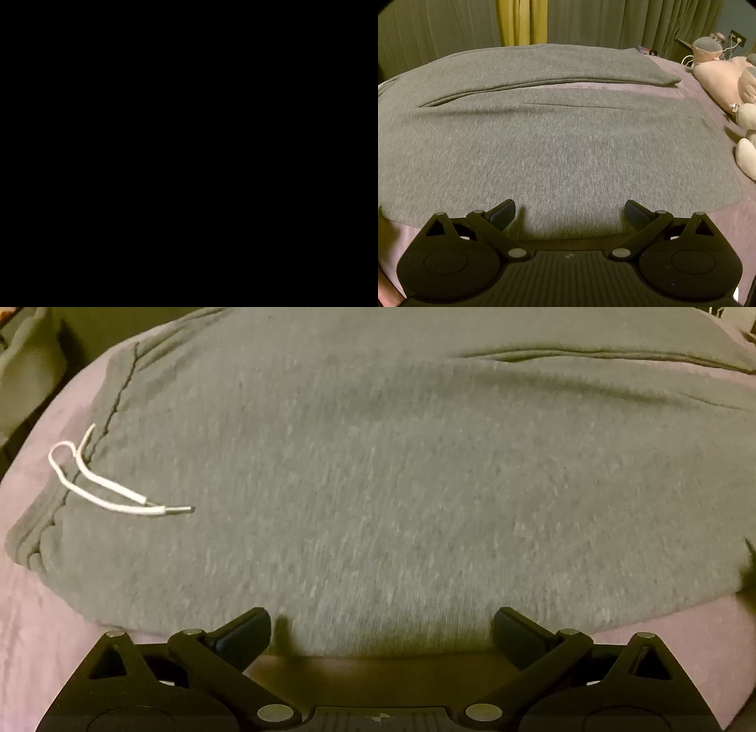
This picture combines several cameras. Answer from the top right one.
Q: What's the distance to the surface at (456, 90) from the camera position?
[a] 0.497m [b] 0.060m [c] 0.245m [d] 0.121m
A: c
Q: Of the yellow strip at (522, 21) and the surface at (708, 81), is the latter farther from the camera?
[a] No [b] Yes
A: a
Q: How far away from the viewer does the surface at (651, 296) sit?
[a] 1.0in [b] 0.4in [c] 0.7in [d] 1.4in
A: d
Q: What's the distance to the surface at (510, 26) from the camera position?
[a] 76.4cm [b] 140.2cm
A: a
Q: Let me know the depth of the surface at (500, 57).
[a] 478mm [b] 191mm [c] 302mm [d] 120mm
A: c
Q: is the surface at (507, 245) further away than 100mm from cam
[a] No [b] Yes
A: a
